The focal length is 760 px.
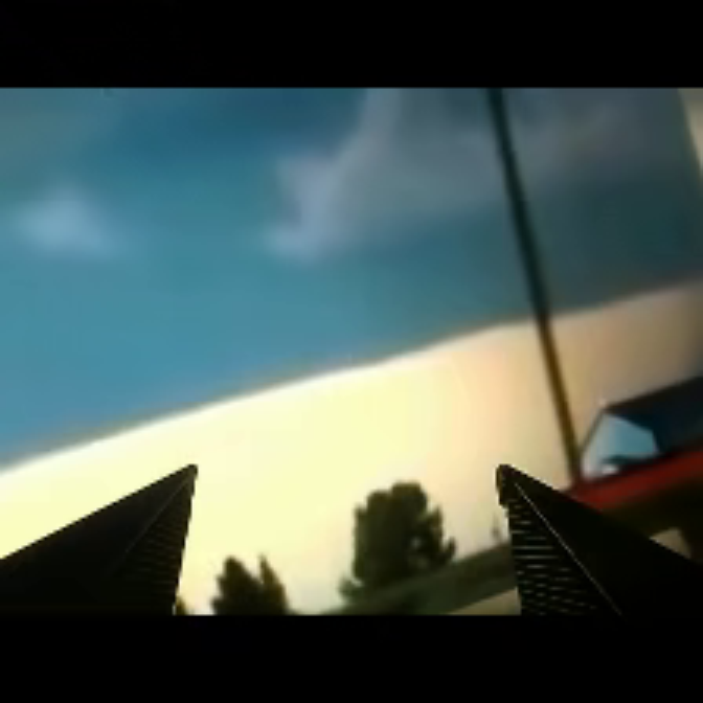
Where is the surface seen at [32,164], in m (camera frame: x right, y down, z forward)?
(-0.127, -0.086, 0.324)

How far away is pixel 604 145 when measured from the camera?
0.383 meters

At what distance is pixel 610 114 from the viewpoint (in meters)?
0.386

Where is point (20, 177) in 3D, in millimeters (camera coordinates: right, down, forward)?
(-131, -80, 322)

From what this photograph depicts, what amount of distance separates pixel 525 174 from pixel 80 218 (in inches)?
8.36

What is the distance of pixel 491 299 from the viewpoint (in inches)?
14.35

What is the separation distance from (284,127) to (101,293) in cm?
11.3

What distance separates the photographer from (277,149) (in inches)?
13.66

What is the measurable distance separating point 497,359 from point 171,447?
6.25 inches

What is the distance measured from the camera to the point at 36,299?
32.2 centimetres

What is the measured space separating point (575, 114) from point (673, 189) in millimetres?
64

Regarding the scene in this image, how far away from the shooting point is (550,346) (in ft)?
1.213

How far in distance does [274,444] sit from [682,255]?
230mm

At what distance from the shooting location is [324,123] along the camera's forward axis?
353mm

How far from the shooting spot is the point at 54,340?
0.323m

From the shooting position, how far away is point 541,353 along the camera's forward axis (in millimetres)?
368

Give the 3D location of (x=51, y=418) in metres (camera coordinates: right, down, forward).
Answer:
(-0.118, 0.024, 0.323)
